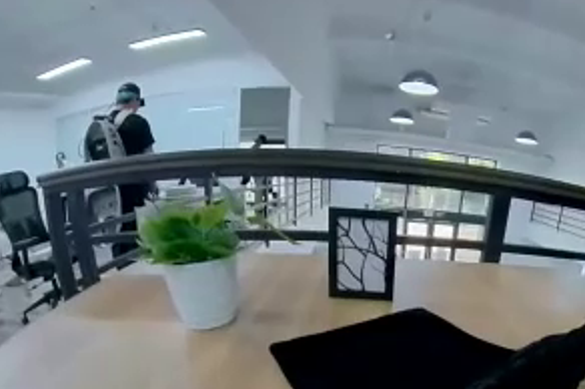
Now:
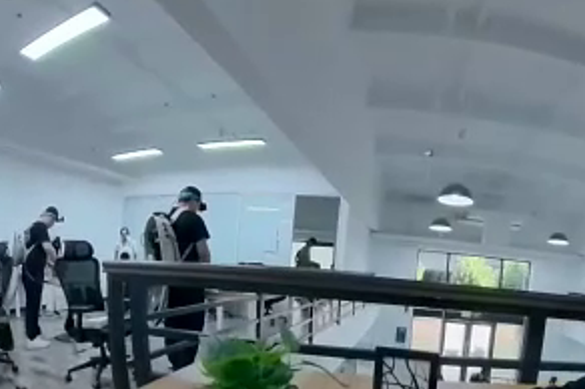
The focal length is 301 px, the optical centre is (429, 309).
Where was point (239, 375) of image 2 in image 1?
[177, 237]
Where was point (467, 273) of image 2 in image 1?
hidden
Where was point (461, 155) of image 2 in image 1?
[427, 41]
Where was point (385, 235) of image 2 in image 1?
[341, 129]
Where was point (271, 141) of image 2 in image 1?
[212, 30]
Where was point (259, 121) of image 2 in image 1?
[198, 8]
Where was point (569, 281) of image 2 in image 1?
hidden
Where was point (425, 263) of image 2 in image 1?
hidden
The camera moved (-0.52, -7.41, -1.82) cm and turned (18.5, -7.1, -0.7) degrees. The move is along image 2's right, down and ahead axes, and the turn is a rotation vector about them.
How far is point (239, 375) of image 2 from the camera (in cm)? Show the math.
In image 1: (177, 237)
Lens distortion: too large to triangulate
Depth by eye ≈ 35.8 cm
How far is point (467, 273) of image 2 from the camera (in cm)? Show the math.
In image 1: hidden, so can't triangulate
Depth by eye ≈ 683.2 cm
